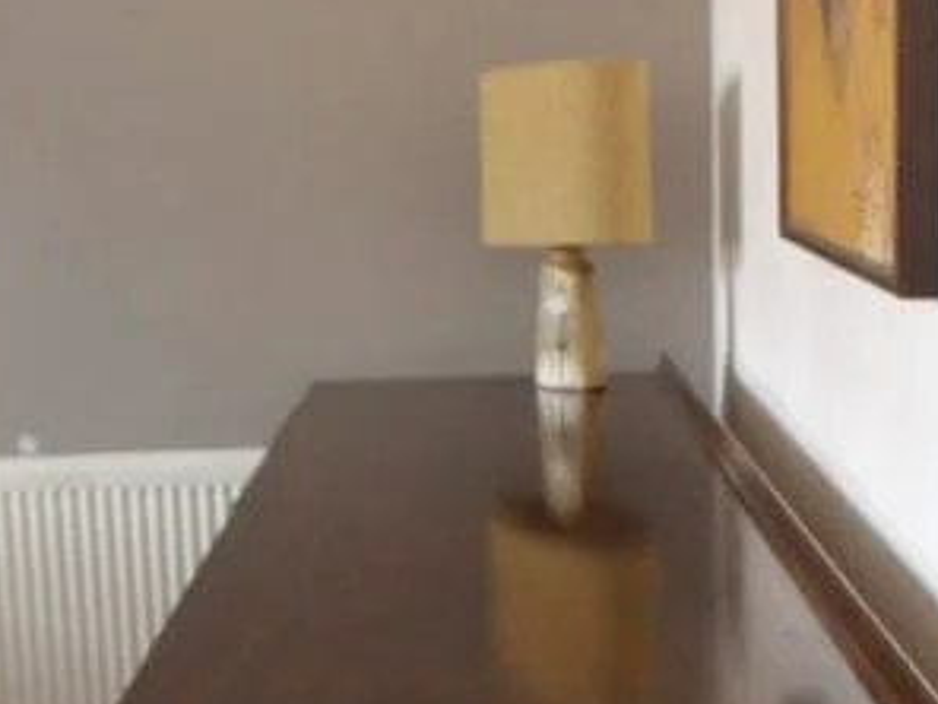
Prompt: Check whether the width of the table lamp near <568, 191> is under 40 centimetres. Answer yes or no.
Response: yes

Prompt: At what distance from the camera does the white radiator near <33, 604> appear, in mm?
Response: Close to 4344 millimetres.

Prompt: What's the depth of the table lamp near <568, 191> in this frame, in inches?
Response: Maybe 147.3 inches.

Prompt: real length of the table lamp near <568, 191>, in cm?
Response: I'd put the table lamp near <568, 191> at 39.8 centimetres.

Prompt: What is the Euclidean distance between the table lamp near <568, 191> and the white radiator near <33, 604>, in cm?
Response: They're about 107.4 centimetres apart.

